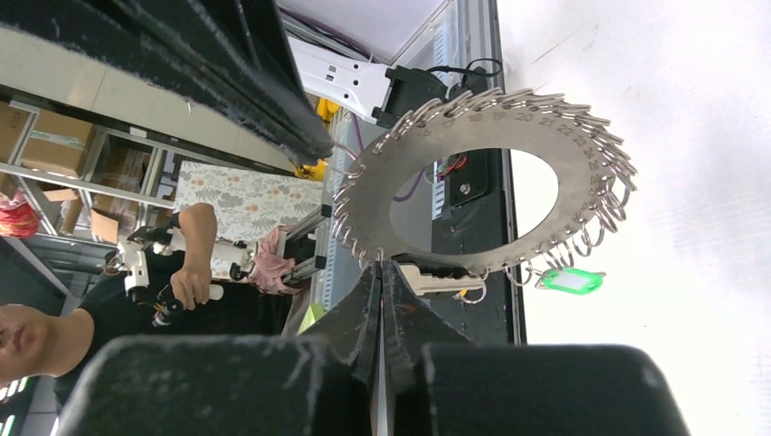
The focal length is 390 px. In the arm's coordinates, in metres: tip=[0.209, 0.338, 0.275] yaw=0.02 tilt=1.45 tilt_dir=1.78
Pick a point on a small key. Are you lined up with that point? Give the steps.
Small key: at (426, 286)
Where the gripper would land, going straight down: (692, 334)
Offset right in the picture ≈ -0.051 m
Offset up in the picture ≈ 0.015 m
Picture right, in the arm's axes = (cos(yaw), sin(yaw)) = (cos(0.02), sin(0.02)) = (1.000, 0.020)
Picture up, in the arm's axes = (-sin(yaw), cos(yaw)) = (-0.020, 1.000)
Move = offset right × picture right + offset up × picture up = -0.051 × (1.000, 0.020) + 0.015 × (-0.020, 1.000) = (-0.051, 0.014) m
Goal = tip + move = (0.209, 0.338) + (-0.051, 0.014) = (0.158, 0.352) m
Length of the move = √((-0.051)² + 0.014²) = 0.053 m
Lined up (within 0.02 m)? 0.053 ≥ 0.02, so no
